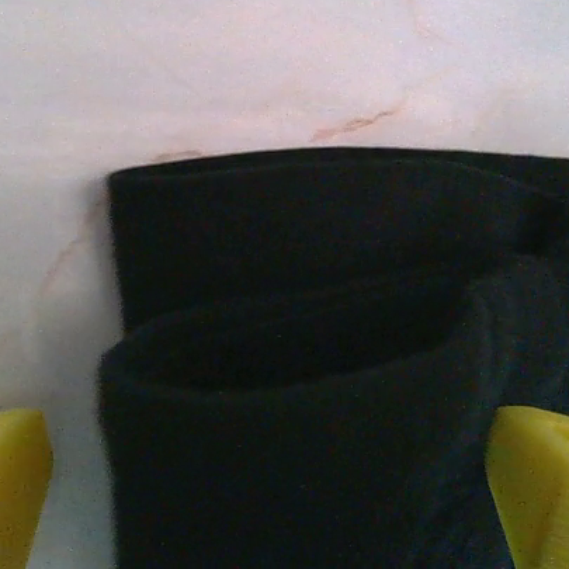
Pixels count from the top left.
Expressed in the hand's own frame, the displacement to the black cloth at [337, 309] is 0.5 in to the right, 0.5 in up and 0.7 in forward.
